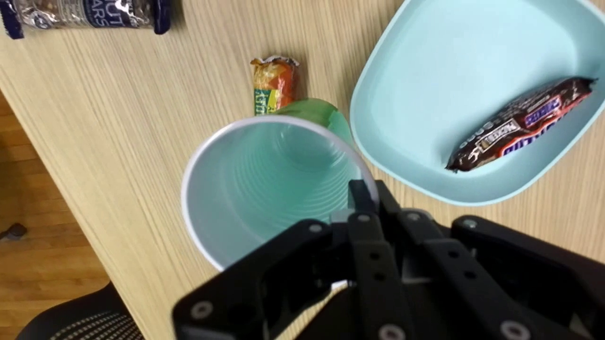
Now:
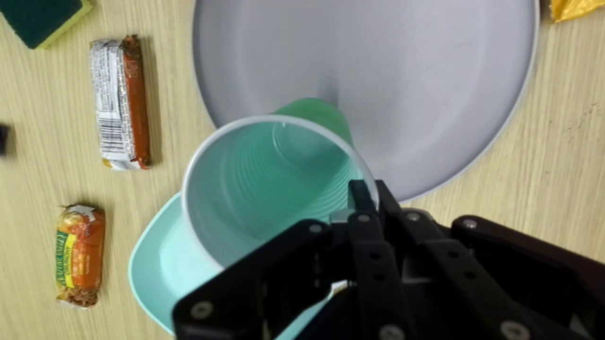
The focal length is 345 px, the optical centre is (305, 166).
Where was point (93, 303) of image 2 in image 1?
hidden
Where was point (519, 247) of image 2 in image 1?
on the gripper
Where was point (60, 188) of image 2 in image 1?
[240, 48]
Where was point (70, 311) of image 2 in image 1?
hidden
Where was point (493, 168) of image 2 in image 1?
out of view
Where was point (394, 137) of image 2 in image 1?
out of view
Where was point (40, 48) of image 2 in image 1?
out of view
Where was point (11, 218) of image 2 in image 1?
[185, 104]
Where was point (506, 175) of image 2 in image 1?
out of view
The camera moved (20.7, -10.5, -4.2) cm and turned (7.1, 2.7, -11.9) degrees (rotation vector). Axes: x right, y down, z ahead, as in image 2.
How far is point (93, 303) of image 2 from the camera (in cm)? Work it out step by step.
In image 1: hidden, so can't triangulate
Depth by eye ≈ 39.1 cm
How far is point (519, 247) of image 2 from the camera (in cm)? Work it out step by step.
In image 1: it moves with the camera, so can't triangulate
Depth by eye ≈ 10.6 cm
